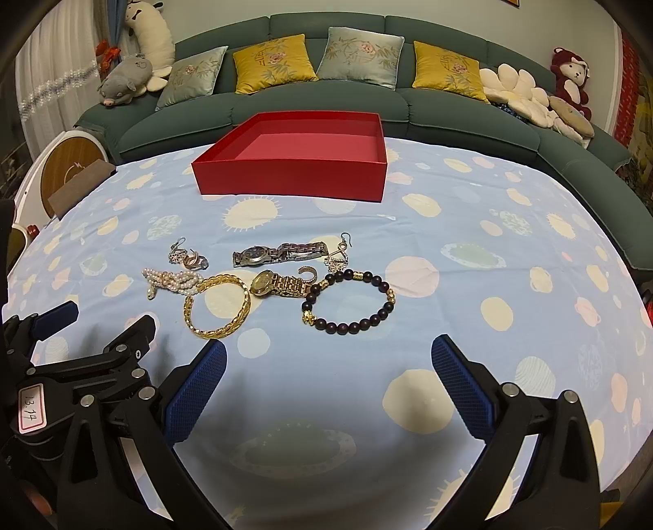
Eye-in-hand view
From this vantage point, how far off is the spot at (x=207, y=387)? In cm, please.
8.7
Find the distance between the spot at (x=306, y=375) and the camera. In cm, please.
15.2
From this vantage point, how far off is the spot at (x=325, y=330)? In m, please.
0.175
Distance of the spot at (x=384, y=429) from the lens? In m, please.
0.124
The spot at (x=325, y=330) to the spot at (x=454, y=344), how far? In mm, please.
98
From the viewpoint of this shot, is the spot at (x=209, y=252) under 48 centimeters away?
yep
